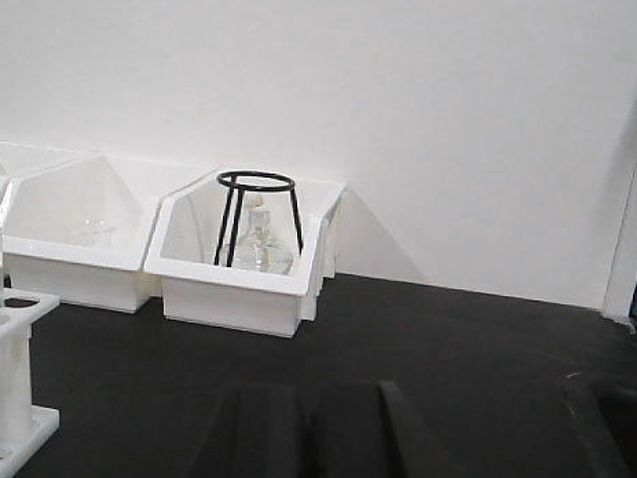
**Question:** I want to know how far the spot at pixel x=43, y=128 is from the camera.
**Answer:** about 85.8 centimeters

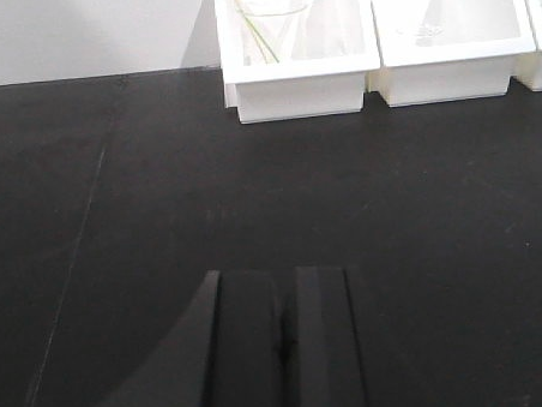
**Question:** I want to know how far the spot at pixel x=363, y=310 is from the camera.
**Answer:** about 9.9 centimeters

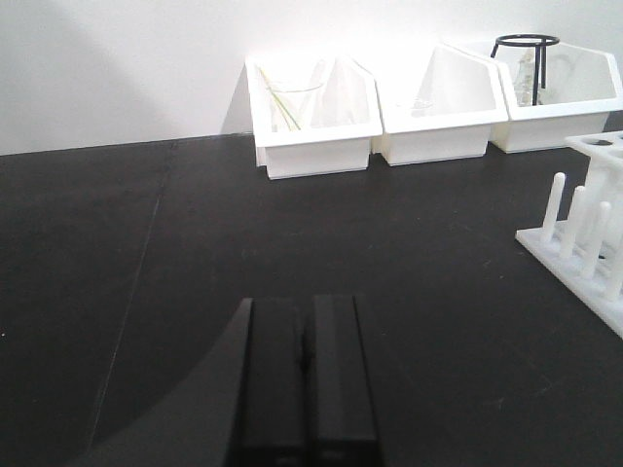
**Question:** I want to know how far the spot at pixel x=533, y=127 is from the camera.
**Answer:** about 61.8 centimeters

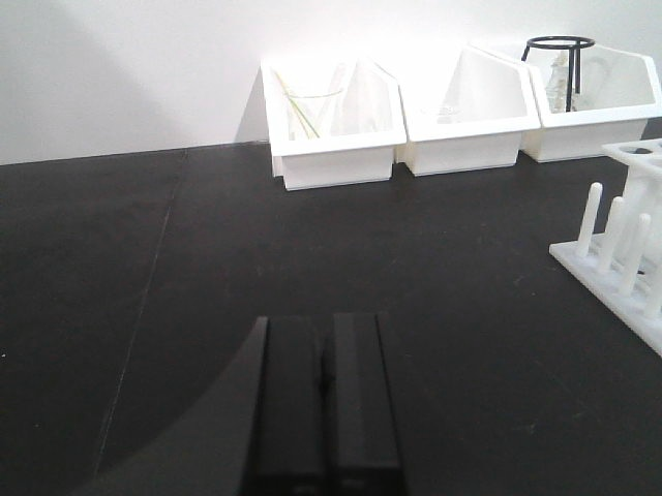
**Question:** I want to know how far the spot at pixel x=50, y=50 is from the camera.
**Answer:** about 70.2 centimeters

